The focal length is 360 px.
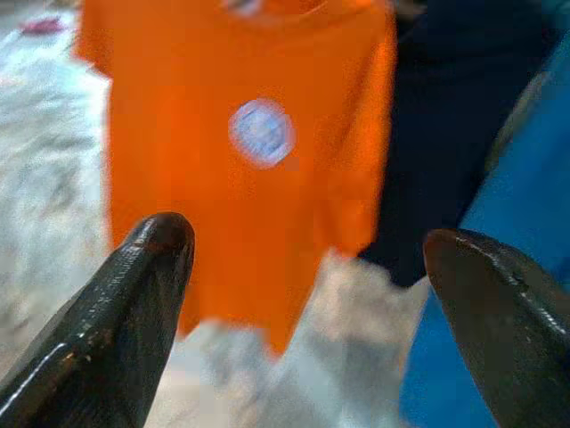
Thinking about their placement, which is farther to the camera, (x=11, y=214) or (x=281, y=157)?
(x=11, y=214)

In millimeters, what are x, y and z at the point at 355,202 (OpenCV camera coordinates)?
(71, -9, 365)

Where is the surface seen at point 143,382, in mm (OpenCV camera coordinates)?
(-29, 35, 72)

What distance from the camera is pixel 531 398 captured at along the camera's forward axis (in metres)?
0.063

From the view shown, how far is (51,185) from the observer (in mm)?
1008

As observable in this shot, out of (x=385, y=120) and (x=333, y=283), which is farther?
(x=333, y=283)

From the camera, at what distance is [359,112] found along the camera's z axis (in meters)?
0.328

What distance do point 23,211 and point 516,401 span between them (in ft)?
3.759

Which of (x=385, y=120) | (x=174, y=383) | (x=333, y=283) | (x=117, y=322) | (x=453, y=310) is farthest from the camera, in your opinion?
(x=333, y=283)

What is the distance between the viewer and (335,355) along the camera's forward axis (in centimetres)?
77.8

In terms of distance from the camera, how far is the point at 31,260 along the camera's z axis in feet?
2.803

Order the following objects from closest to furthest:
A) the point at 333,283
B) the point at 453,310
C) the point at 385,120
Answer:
the point at 453,310 → the point at 385,120 → the point at 333,283

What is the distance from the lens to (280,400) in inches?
27.78

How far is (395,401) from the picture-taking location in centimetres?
73.3

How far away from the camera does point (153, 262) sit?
73mm

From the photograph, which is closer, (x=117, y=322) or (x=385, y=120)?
(x=117, y=322)

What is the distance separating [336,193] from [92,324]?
1.092 feet

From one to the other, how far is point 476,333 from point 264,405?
717 mm

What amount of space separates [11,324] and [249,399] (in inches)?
21.30

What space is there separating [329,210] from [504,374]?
32.5cm

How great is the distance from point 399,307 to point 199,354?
1.566ft

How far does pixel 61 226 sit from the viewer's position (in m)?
0.920

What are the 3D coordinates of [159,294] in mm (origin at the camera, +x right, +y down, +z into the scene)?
(-27, 18, 76)
